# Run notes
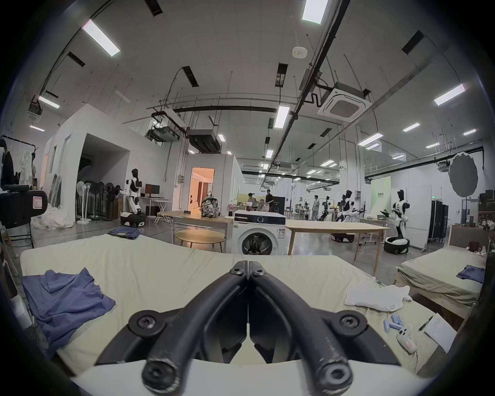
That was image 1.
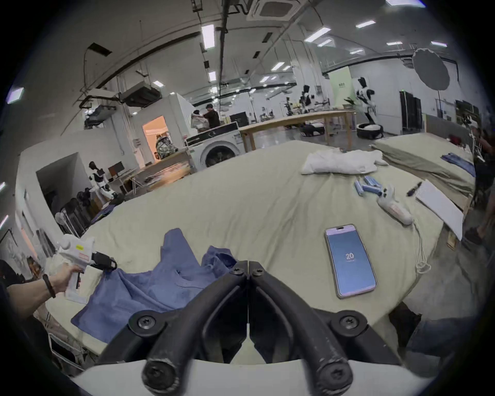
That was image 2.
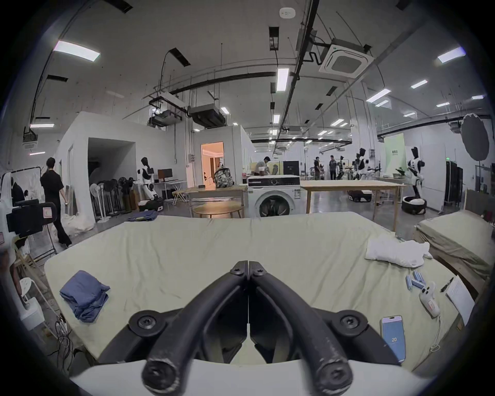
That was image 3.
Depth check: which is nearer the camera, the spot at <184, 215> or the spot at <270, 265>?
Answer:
spot at <270, 265>
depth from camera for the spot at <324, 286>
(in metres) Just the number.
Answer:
0.38
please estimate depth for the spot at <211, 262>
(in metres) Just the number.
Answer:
0.57
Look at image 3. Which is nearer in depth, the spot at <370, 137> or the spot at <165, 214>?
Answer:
spot at <165, 214>
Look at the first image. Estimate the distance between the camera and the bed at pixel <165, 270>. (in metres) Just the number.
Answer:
0.65
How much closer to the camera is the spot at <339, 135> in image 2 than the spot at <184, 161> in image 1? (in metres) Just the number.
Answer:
3.06
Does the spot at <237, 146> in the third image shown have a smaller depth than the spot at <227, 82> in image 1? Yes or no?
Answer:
no
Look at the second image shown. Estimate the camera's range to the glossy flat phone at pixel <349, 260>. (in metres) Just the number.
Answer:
0.20
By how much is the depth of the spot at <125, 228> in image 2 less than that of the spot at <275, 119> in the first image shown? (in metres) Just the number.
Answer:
3.30
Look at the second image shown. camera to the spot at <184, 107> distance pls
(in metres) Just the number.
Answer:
5.58
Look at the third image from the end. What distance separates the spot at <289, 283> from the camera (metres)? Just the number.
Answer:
0.67
